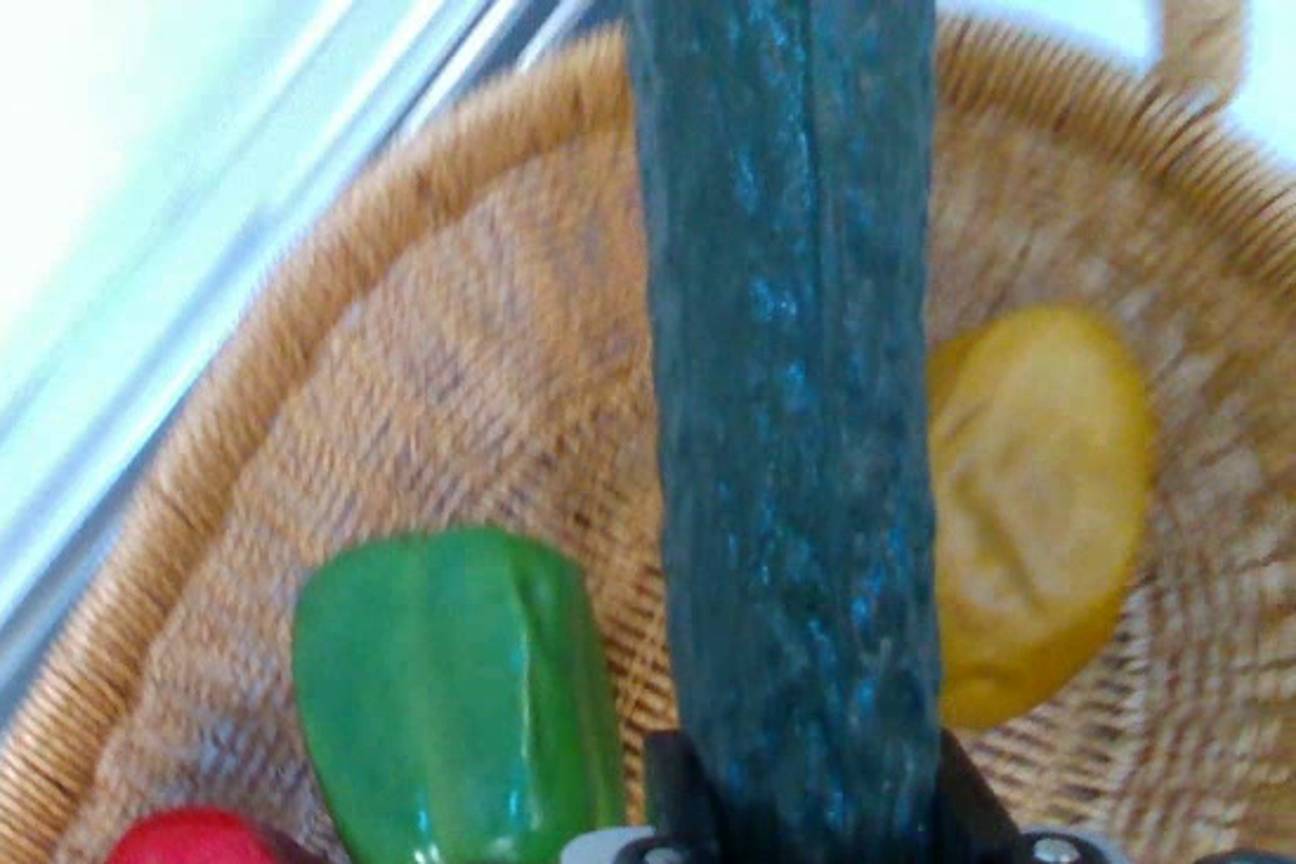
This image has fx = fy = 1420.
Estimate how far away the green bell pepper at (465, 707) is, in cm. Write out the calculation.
Real size ≈ 6.7 cm
Edge pixels: (309, 740), (607, 678)
Apparent size = sqrt((607 - 309)^2 + (740 - 678)^2) = 304 px
Depth = focal length * real size / apparent size = 1420 * 6.7 / 304 = 31.3 cm
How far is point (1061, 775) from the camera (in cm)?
32.3
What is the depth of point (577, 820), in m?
0.298
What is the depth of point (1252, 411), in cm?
30.1
